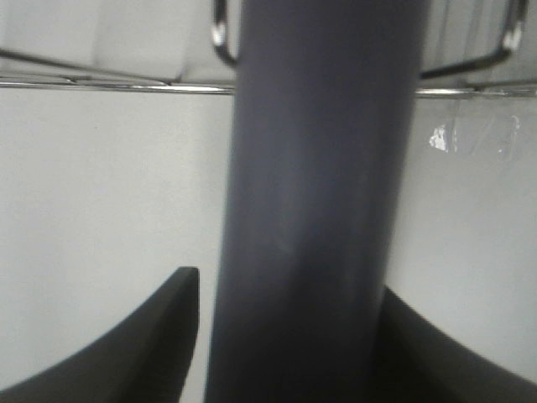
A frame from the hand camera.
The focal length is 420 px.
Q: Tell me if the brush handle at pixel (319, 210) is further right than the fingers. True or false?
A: True
